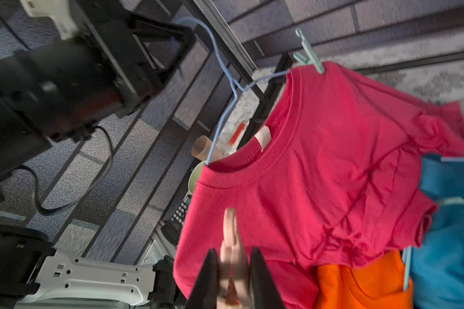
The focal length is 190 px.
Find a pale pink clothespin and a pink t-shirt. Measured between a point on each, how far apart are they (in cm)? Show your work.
Pale pink clothespin: at (234, 293), depth ~ 6.7 cm
Pink t-shirt: at (325, 196), depth ~ 26.4 cm
Difference in the image plane ~ 12.8 cm
Depth difference = 26.4 - 6.7 = 19.7 cm
Total distance = sqrt(difference in the image plane**2 + depth difference**2) = sqrt(12.8**2 + 19.7**2) = 23.5 cm
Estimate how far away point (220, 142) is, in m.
0.76
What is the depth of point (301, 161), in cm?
26.3
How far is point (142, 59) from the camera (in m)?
0.14
